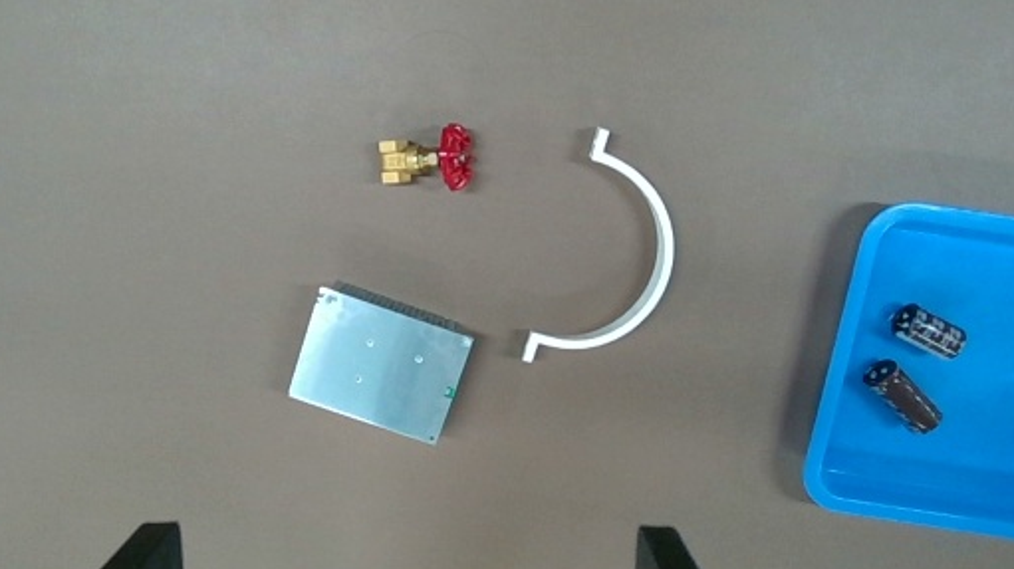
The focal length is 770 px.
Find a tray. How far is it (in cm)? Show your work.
Position in the image: (1003, 278)
Endpoints: (941, 526), (988, 214)
Size in the image = √((988 - 941)² + (526 - 214)²) = 316 px
Physical size ≈ 26.3 cm
Distance = focal length × physical size / size in the image = 770 × 26.3 / 316 = 64.1 cm
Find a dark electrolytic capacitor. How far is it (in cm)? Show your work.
Position in the image: (889, 379)
Endpoints: (872, 365), (934, 426)
Size in the image = √((934 - 872)² + (426 - 365)²) = 87 px
Physical size ≈ 6.9 cm
Distance = focal length × physical size / size in the image = 770 × 6.9 / 87 = 61.1 cm
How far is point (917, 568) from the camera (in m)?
0.679
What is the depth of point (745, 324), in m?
0.646
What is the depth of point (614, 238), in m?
0.637
